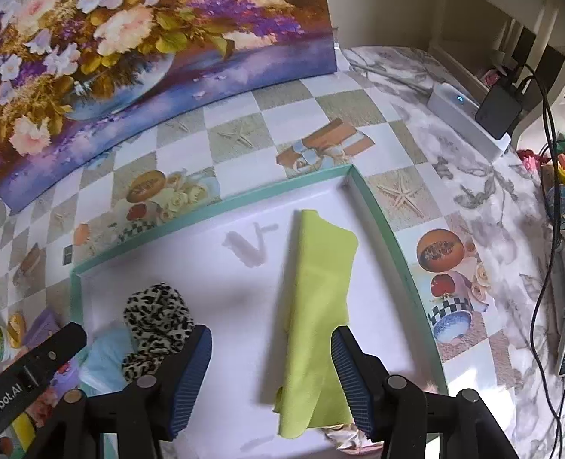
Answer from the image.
Input: Is the spot at pixel (x=442, y=67) set back farther from the camera than the tray at (x=389, y=233)? Write "none" for anything that's not in the picture.
Output: yes
Input: Give a pixel on a green cloth, and its distance along the optical axis in centimeters. Write "none" for anything that's not in the picture.
Output: (x=318, y=302), 18.3 centimetres
Input: Out of the spot at pixel (x=78, y=138) and the spot at pixel (x=297, y=335), which is closer in?
Output: The spot at pixel (x=297, y=335) is the nearer one.
Input: At what distance from the camera does the spot at pixel (x=251, y=113) appear?
Output: Somewhere near 29.1 centimetres.
